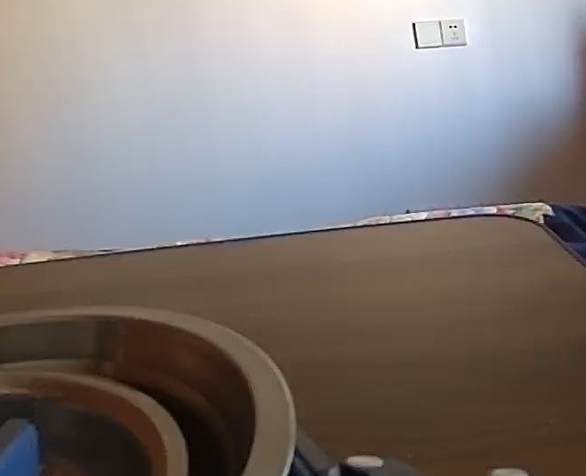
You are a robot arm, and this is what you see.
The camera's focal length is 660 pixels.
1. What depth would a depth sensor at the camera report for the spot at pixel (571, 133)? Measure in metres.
approximately 2.07m
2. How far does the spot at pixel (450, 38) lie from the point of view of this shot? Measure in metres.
approximately 2.03m
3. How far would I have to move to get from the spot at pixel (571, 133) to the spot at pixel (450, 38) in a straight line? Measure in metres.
approximately 0.51m
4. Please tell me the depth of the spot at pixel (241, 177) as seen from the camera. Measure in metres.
approximately 2.17m
